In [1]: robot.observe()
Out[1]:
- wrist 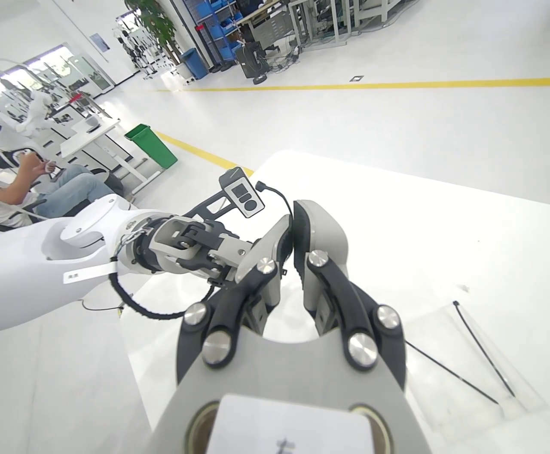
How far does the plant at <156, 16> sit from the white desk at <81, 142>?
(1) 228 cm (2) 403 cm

(2) 403 cm

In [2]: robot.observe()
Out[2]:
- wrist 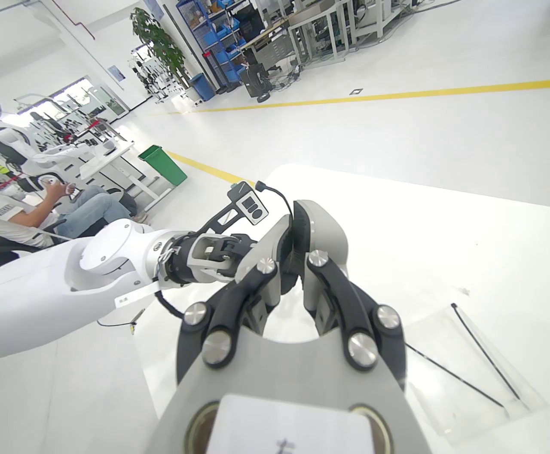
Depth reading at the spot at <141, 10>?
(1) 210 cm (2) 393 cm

(2) 393 cm

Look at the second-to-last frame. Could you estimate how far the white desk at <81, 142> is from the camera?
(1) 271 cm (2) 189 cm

(2) 189 cm

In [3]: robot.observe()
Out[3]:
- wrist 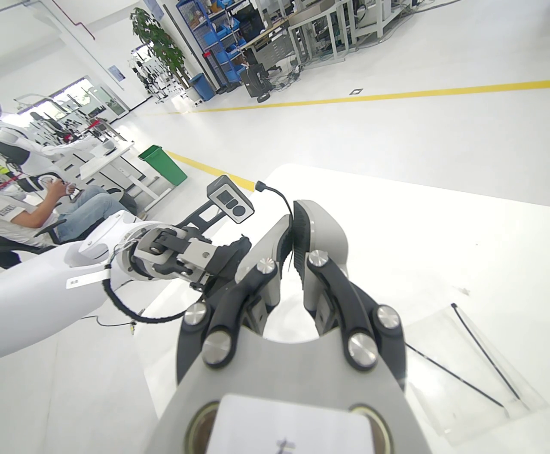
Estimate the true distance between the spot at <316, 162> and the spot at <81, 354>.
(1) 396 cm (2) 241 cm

(2) 241 cm

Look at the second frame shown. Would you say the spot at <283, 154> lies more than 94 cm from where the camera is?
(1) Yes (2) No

(1) Yes

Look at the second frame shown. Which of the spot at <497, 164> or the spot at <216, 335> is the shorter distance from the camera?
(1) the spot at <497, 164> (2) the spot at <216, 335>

(2) the spot at <216, 335>

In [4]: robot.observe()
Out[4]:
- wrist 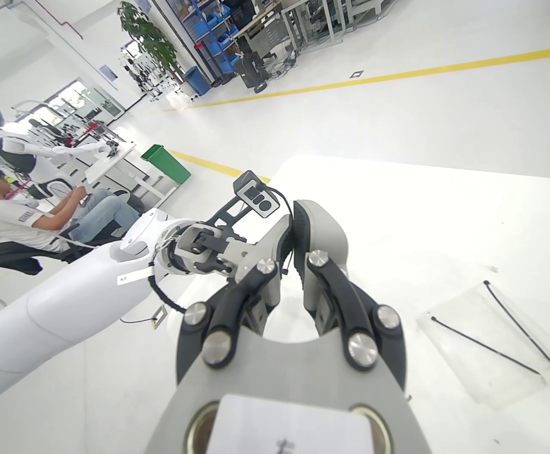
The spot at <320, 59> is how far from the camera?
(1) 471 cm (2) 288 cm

(2) 288 cm

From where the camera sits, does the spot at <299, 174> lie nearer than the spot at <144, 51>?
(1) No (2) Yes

(2) Yes

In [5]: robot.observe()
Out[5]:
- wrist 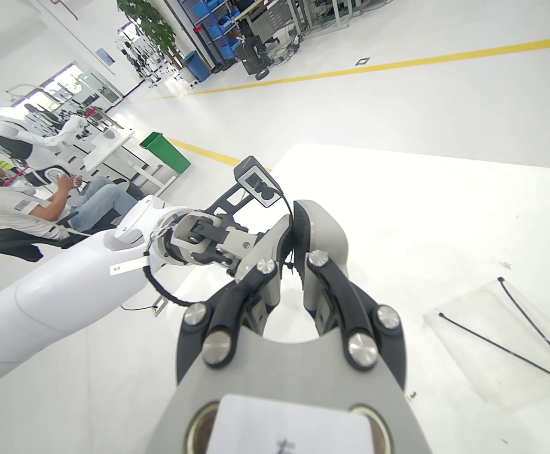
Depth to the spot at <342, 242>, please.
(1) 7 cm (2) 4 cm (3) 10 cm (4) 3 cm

(3) 10 cm

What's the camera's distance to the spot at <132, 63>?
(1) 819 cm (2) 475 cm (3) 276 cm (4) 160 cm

(2) 475 cm

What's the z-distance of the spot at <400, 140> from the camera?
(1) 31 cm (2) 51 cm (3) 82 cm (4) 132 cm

(4) 132 cm

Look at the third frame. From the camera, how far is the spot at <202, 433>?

4 cm.

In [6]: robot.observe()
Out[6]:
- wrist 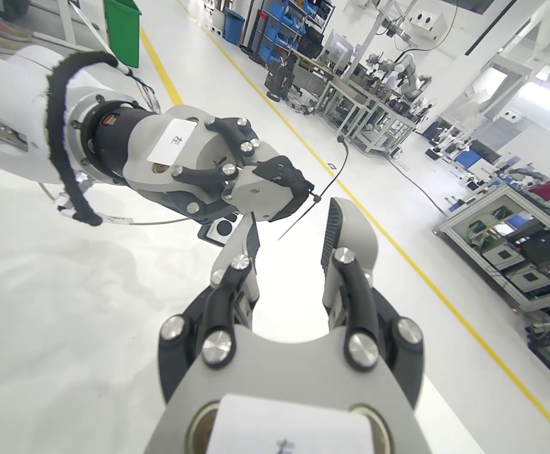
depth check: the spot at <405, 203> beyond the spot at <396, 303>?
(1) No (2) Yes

(2) Yes

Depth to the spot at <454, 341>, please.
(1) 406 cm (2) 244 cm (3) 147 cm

(3) 147 cm

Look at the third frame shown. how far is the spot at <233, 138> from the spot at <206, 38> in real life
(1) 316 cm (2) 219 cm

(1) 316 cm

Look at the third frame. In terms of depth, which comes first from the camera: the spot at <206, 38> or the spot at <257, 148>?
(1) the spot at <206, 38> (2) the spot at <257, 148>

(2) the spot at <257, 148>

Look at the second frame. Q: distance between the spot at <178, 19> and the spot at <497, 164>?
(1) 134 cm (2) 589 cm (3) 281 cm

(2) 589 cm

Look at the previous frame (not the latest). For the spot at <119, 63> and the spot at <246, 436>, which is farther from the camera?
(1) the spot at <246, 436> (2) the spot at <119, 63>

(2) the spot at <119, 63>

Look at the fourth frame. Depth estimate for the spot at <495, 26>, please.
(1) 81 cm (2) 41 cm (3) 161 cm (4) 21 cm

(3) 161 cm

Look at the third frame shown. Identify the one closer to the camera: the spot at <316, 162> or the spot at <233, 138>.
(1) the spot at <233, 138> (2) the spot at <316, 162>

(2) the spot at <316, 162>

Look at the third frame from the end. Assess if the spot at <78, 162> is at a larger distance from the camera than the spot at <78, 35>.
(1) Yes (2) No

(2) No

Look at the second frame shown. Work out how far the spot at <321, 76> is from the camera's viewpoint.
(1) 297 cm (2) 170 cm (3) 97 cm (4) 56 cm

(1) 297 cm

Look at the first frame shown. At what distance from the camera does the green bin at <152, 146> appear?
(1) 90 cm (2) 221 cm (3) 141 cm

(2) 221 cm

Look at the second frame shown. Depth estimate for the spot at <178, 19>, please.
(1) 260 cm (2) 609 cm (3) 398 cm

(3) 398 cm

